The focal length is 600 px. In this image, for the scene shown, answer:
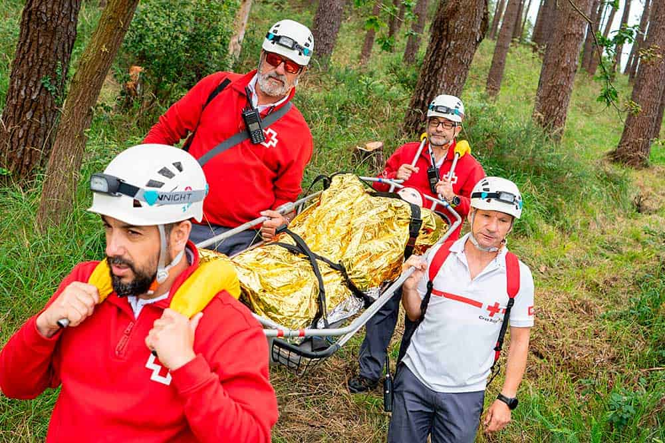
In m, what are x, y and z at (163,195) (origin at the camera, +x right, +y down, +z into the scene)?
(-0.63, -0.10, 2.22)

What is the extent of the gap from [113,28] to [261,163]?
155 centimetres

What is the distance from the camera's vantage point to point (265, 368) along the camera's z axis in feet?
7.07

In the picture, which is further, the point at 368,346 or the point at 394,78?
the point at 394,78

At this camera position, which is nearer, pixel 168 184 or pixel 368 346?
pixel 168 184

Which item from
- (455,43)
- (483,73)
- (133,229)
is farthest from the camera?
(483,73)

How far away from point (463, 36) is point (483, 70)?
15.7 meters

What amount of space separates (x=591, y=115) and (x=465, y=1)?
52.5 feet

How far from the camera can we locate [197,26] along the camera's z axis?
844 cm

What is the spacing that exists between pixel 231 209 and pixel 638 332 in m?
4.61

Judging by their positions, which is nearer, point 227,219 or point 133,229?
point 133,229

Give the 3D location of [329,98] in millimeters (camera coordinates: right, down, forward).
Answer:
(-48, -1963, 9523)

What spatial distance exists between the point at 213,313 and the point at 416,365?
1857 millimetres

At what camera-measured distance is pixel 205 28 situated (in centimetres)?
848

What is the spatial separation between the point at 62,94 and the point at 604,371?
5.92 meters

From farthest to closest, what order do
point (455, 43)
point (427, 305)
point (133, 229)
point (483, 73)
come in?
point (483, 73)
point (455, 43)
point (427, 305)
point (133, 229)

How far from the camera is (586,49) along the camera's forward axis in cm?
3033

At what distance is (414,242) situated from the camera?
4.23 meters

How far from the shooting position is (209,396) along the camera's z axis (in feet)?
6.20

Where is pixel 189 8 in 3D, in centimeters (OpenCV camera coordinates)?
(-204, -302, 850)

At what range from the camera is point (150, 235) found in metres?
2.22

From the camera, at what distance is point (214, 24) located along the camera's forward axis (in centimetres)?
855

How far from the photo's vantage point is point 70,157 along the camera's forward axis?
476cm
